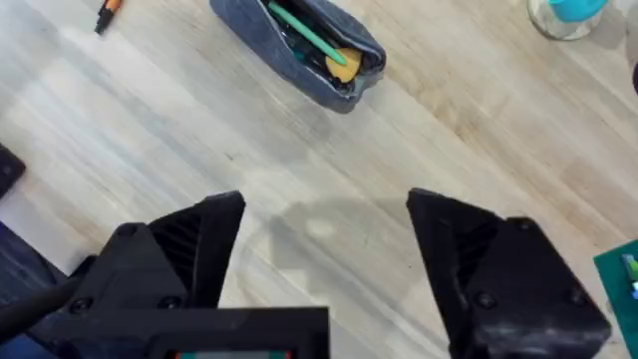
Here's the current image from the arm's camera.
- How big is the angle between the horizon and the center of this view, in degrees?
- ~88 deg
